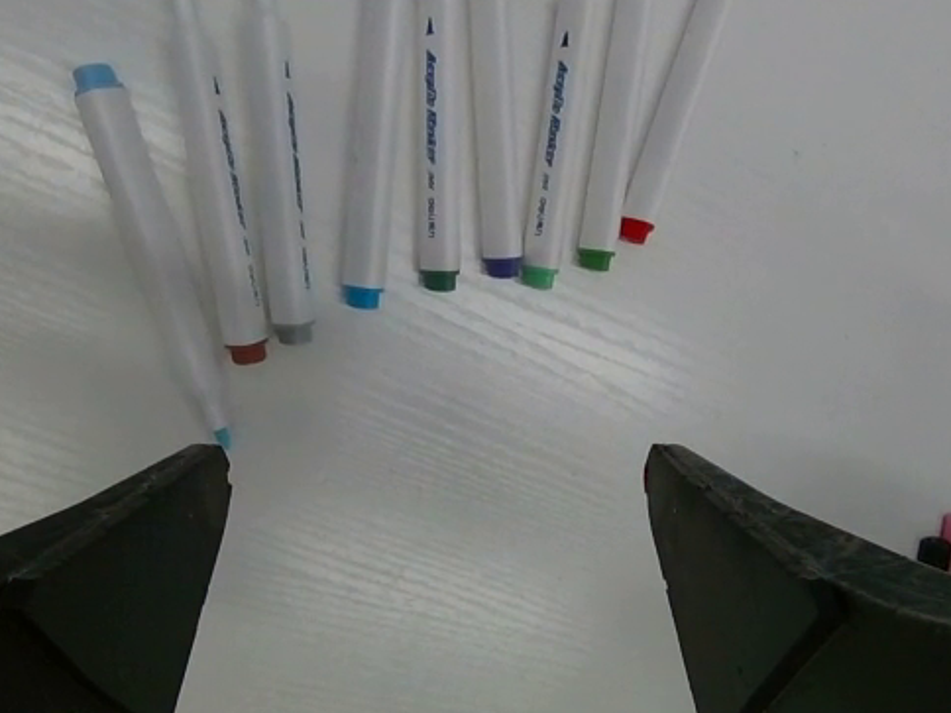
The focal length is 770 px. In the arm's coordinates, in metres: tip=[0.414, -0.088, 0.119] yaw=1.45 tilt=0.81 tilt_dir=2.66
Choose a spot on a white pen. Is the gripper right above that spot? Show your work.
White pen: at (649, 185)
Where the gripper would land: (334, 383)
Gap right in the picture ≈ 0.107 m
Gap up in the picture ≈ 0.063 m
Picture right, in the arm's axes = (cos(yaw), sin(yaw)) = (cos(1.45), sin(1.45)) = (0.121, 0.993)
Picture up, in the arm's axes = (-sin(yaw), cos(yaw)) = (-0.993, 0.121)
Move = gap right × picture right + gap up × picture up = 0.107 × (0.121, 0.993) + 0.063 × (-0.993, 0.121) = (-0.050, 0.114) m
New position = tip + move = (0.414, -0.088) + (-0.050, 0.114) = (0.364, 0.026) m
Distance to move = √((-0.050)² + 0.114²) = 0.124 m
Lined up (within 0.02 m)? 0.124 ≥ 0.02, so no
